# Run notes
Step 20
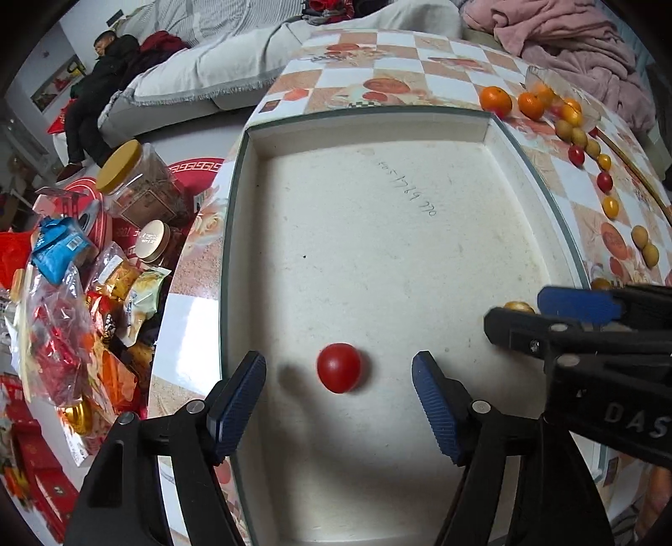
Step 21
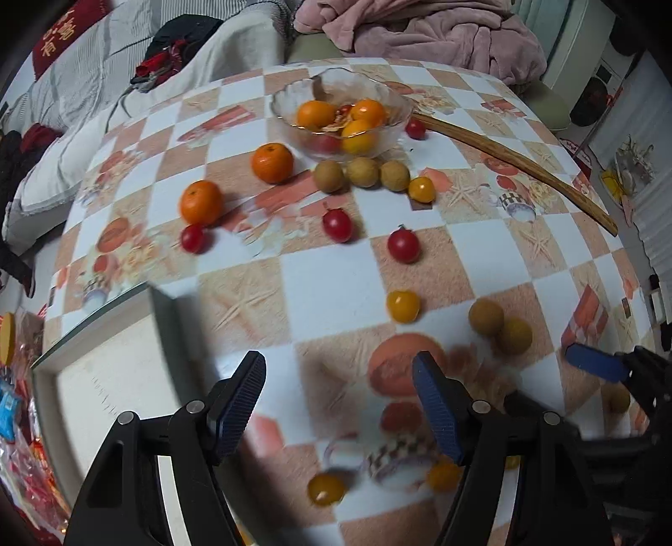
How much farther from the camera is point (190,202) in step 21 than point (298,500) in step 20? 5.8 cm
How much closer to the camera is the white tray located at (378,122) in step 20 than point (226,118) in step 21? 7.8 cm
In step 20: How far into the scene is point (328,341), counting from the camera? 13.8 cm
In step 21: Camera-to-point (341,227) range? 17.1 cm
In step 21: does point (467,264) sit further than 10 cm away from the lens yep
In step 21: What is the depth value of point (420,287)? 17.4 cm
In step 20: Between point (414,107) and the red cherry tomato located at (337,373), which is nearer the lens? the red cherry tomato located at (337,373)
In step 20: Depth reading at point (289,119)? 16.3 cm
